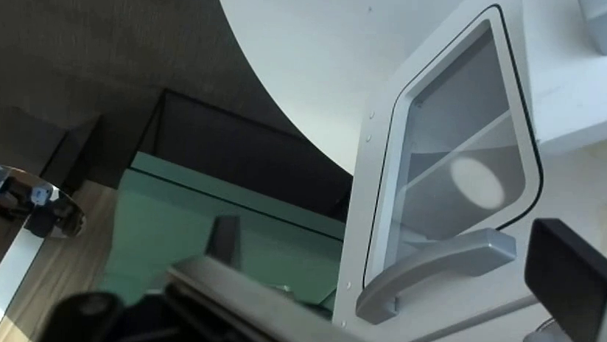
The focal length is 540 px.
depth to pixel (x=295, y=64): 63.9 centimeters
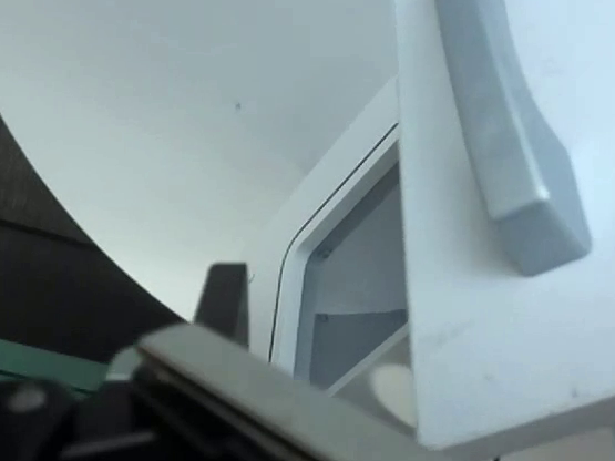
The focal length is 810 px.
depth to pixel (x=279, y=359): 42.9 centimeters
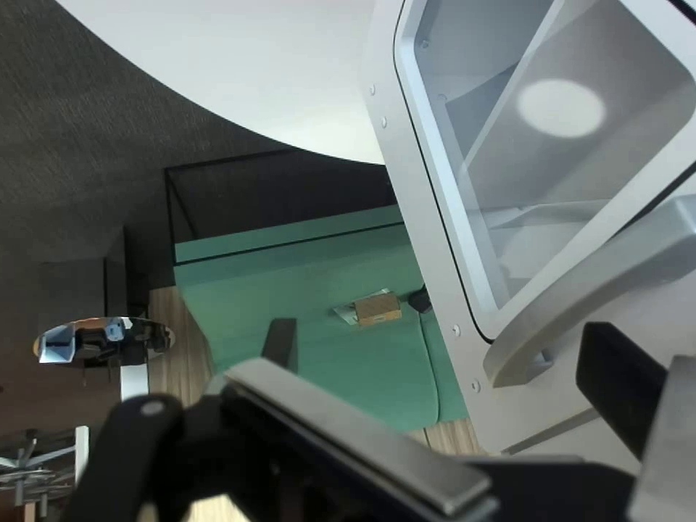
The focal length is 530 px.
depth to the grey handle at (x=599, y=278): 15.7 centimeters
